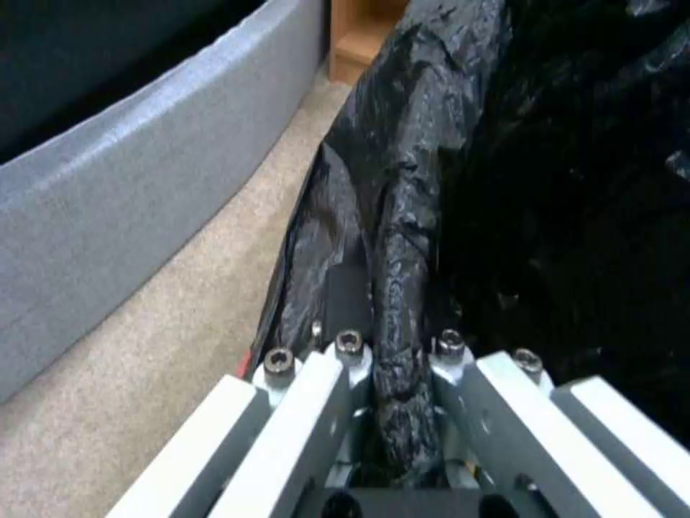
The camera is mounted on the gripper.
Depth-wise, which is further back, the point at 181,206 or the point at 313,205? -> the point at 181,206
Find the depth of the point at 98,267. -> 436 millimetres
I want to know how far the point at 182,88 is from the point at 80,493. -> 369 millimetres
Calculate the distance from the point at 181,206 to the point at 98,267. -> 122 millimetres
